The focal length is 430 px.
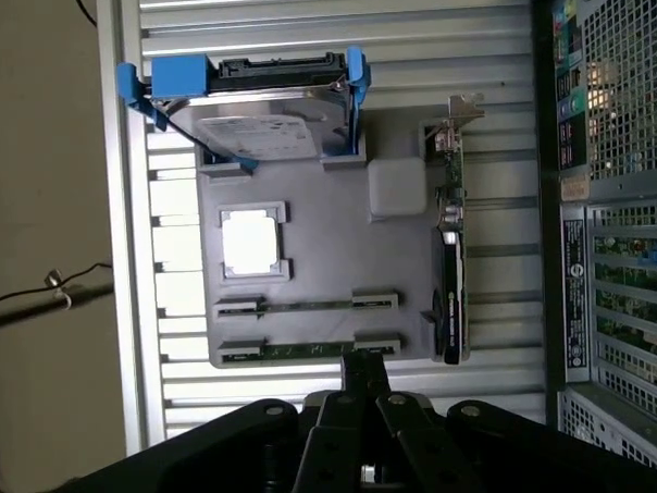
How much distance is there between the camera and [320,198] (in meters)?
0.351

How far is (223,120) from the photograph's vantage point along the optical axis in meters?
0.235

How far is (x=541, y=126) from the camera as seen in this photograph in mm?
336

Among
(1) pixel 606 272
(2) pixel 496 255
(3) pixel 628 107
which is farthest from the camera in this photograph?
(2) pixel 496 255

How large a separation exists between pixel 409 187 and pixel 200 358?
25.0 cm

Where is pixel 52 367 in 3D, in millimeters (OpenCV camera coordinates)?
(-790, 346, 1217)

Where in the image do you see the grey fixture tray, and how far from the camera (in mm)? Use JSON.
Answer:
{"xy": [320, 213], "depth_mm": 351}

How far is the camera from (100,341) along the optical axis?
1201mm

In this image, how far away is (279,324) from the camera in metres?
0.356

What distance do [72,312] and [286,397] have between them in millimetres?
1090

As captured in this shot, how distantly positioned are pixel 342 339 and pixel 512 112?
23.3cm

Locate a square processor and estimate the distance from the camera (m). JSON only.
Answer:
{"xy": [252, 243], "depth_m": 0.342}

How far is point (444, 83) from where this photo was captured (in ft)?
1.154

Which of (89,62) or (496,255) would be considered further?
(89,62)

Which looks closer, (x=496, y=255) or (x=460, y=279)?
(x=460, y=279)

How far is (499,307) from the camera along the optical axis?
35.4cm

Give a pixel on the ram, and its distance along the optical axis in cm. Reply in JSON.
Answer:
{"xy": [298, 350], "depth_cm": 35.0}

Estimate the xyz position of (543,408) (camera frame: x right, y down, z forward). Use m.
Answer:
(0.179, 0.135, 0.354)

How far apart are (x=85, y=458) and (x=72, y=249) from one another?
60.4 centimetres

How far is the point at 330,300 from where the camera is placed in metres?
0.353
